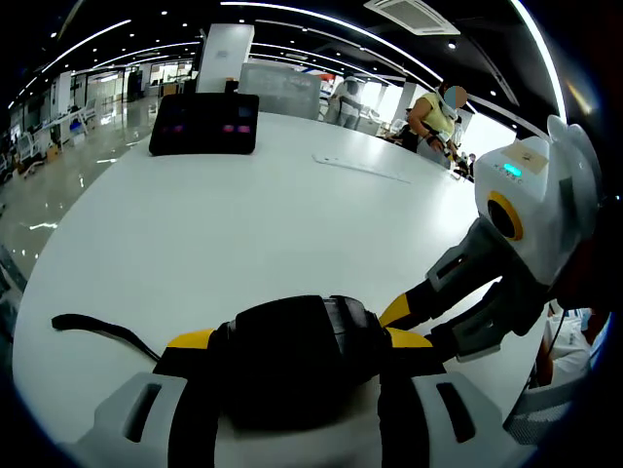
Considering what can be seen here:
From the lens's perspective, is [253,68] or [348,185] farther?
[253,68]

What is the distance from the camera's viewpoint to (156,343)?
11.2cm

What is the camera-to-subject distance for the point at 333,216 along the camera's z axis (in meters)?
0.301

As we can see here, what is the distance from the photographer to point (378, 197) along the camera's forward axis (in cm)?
40.1

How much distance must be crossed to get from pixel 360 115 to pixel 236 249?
3.149 m

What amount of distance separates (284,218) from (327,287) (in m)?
0.110

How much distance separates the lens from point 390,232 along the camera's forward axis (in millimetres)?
311

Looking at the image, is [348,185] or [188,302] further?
[348,185]

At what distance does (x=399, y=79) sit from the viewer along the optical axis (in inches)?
179.80

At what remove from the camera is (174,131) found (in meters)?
0.320

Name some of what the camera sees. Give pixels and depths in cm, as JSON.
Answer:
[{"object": "person", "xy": [435, 115], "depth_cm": 109.6}]

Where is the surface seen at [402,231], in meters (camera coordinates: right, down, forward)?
(0.164, -0.011, 0.324)

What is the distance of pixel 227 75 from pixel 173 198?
5246 millimetres

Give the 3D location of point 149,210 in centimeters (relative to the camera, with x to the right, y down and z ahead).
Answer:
(-20.8, -3.7, 21.5)

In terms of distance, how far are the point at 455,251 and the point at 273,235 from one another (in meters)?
0.191

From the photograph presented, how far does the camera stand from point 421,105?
1097 mm

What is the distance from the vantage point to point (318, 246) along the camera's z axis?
246mm

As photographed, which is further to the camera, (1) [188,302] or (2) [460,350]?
(1) [188,302]
